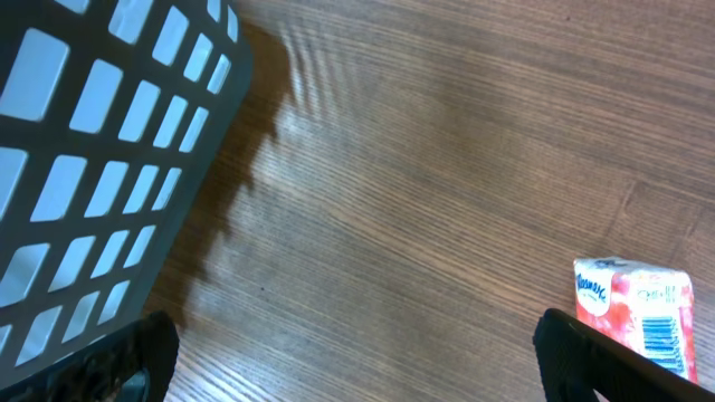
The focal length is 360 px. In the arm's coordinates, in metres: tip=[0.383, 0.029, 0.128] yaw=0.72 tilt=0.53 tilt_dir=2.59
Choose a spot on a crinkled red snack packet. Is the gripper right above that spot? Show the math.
Crinkled red snack packet: pixel (634, 295)
Spot straight below the gripper: (393, 266)
Offset right in the picture ≈ 0.113 m
Offset up in the picture ≈ -0.003 m
Picture right, in the arm's axes = (cos(yaw), sin(yaw)) = (cos(0.72), sin(0.72)) = (0.752, 0.659)
Picture up, in the arm's axes = (-sin(yaw), cos(yaw)) = (-0.659, 0.752)
Move = offset right × picture right + offset up × picture up = 0.113 × (0.752, 0.659) + (-0.003) × (-0.659, 0.752) = (0.087, 0.072) m
Target = tip + move = (0.383, 0.029) + (0.087, 0.072) = (0.470, 0.101) m
Distance to move = √(0.087² + 0.072²) = 0.113 m
Lined up (within 0.02 m)? 0.113 ≥ 0.02, so no
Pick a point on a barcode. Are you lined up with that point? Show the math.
Barcode: pixel (661, 328)
Spot straight below the gripper: (393, 266)
Offset right in the picture ≈ 0.123 m
Offset up in the picture ≈ -0.017 m
Picture right, in the arm's axes = (cos(yaw), sin(yaw)) = (cos(0.72), sin(0.72)) = (0.752, 0.659)
Picture up, in the arm's axes = (-sin(yaw), cos(yaw)) = (-0.659, 0.752)
Move = offset right × picture right + offset up × picture up = 0.123 × (0.752, 0.659) + (-0.017) × (-0.659, 0.752) = (0.104, 0.068) m
Target = tip + move = (0.383, 0.029) + (0.104, 0.068) = (0.487, 0.097) m
Distance to move = √(0.104² + 0.068²) = 0.124 m
Lined up (within 0.02 m)? 0.124 ≥ 0.02, so no
